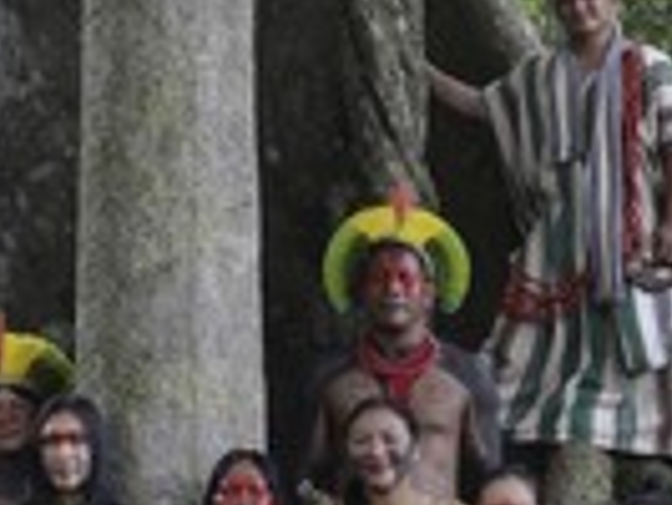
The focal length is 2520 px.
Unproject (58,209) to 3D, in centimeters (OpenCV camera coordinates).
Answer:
(-87, -14, 791)

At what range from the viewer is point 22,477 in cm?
643

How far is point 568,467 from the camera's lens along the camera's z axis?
7295mm

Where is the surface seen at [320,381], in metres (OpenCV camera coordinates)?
(-0.04, 0.34, 6.74)

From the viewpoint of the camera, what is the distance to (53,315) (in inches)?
307

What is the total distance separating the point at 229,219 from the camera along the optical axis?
6473 millimetres

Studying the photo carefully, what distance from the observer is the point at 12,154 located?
795cm

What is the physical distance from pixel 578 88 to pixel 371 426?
5.62ft

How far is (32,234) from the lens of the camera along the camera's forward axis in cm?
788

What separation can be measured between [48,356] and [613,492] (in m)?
1.73

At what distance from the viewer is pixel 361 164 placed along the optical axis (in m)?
7.69

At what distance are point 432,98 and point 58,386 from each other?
5.86ft

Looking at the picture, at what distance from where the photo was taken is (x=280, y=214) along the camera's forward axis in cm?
794

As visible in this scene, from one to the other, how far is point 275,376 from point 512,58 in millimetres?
1263

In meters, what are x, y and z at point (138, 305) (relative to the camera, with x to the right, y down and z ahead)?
(-0.49, 0.13, 6.29)

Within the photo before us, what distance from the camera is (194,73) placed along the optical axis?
21.3 feet

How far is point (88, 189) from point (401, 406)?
3.30ft
